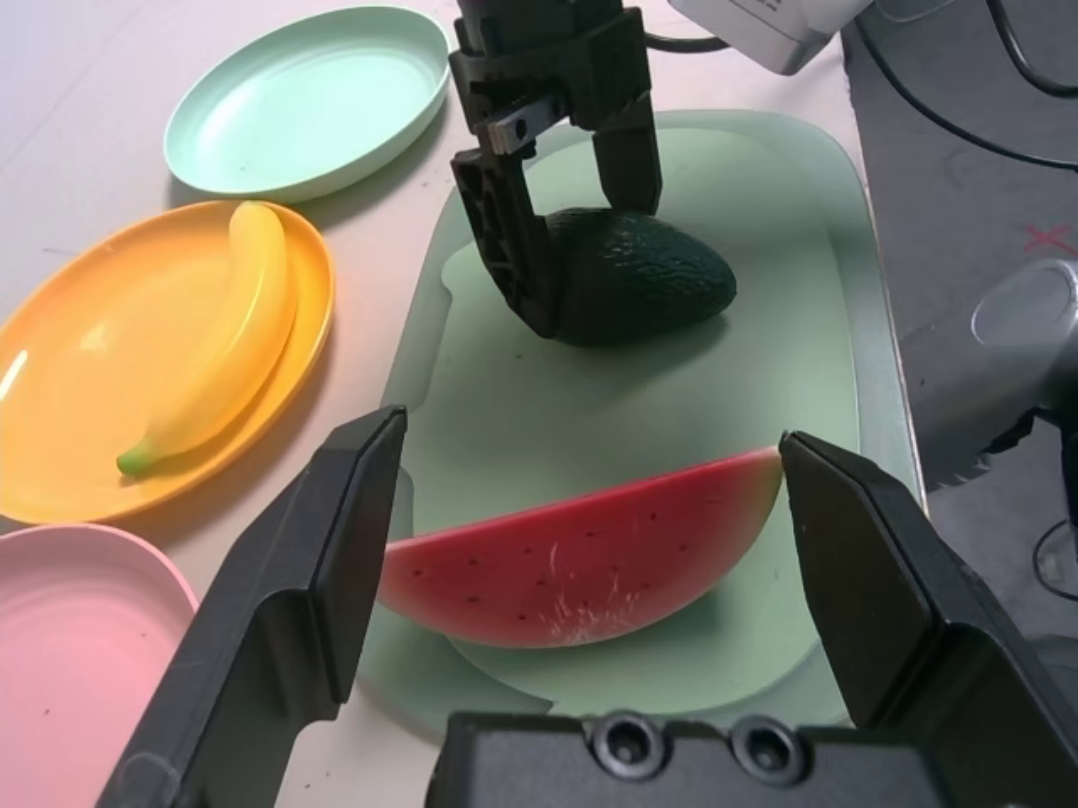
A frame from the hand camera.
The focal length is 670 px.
**Which is farther out, the yellow plate located at (91, 345) or the banana located at (238, 354)?**
yellow plate

**Okay, the pink plate located at (95, 606) versus the mint green plate located at (327, 96): which one's closer to the camera?**
pink plate

**Next: overall length of the watermelon wedge located at (590, 568). (Unit: m) A rough figure will do. Leave out the unit.**
0.10

